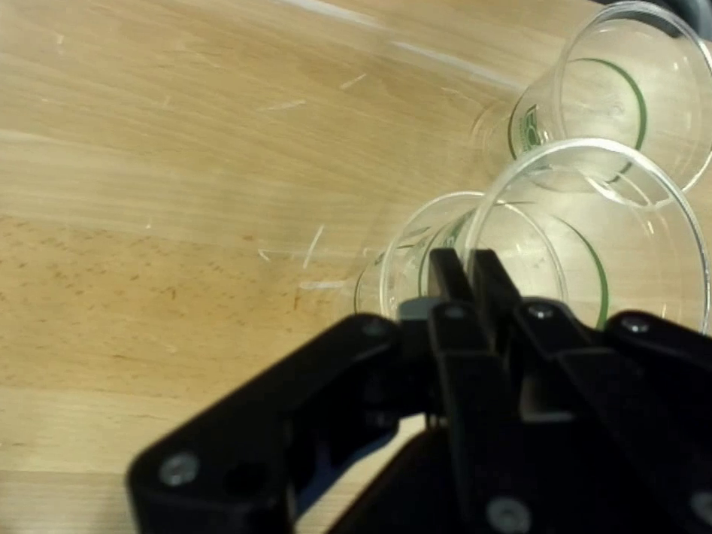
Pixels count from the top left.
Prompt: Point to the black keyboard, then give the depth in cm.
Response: I can't tell, because I don't see any black keyboard.

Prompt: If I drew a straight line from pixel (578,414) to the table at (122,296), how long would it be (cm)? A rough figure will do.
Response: 29cm

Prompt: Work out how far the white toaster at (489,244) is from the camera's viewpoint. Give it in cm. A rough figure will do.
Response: I don't see any white toaster in this image.

